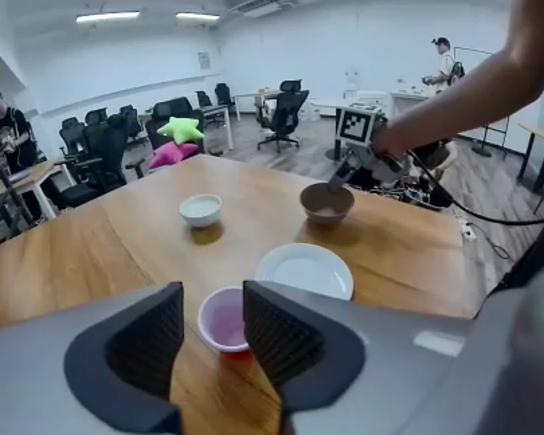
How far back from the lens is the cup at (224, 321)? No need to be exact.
Approximately 0.25 meters
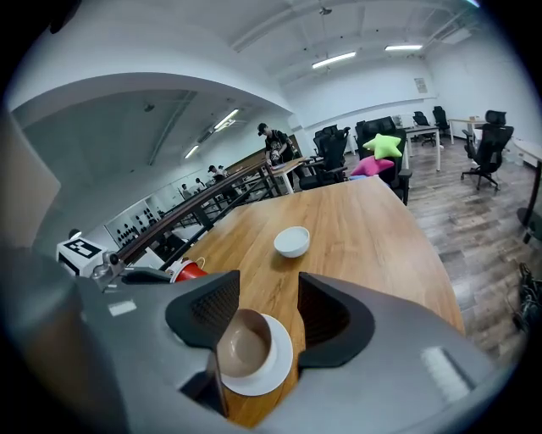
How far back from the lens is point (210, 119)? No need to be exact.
Approximately 4.08 meters
